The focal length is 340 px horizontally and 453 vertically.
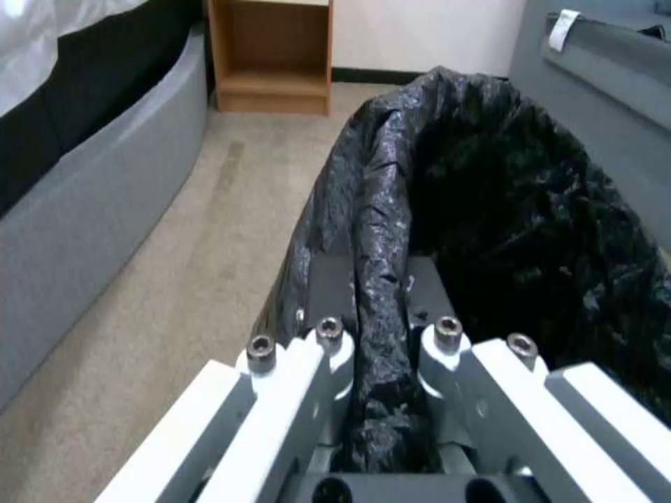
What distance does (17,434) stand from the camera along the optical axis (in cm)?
44.8

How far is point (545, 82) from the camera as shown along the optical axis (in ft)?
4.058

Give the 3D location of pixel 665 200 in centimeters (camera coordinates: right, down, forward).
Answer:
(78.6, -8.7, 80.6)

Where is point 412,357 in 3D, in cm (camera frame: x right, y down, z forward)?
(2.1, 2.2, 9.1)

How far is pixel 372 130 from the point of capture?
13.7cm

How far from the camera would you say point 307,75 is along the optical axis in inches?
51.51

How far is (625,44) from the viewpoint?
912 millimetres

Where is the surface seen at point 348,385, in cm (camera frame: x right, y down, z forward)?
(0.3, 2.6, 8.6)

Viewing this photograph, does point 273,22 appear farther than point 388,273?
Yes

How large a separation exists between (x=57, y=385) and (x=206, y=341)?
0.694ft

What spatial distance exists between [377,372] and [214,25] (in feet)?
4.031

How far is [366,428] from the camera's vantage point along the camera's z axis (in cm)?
8.3

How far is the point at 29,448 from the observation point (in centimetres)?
43.9

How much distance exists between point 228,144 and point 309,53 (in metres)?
0.566

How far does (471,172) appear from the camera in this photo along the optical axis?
0.185m

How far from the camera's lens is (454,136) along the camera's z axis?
0.553ft

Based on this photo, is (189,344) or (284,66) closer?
(189,344)

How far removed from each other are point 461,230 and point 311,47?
1364mm

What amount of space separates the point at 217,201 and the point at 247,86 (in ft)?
1.649

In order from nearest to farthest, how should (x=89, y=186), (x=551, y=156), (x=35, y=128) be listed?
(x=551, y=156), (x=35, y=128), (x=89, y=186)

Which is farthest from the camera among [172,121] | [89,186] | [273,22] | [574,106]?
[273,22]

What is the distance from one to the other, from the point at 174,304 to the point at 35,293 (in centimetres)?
19.4

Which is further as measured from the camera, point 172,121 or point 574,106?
point 574,106
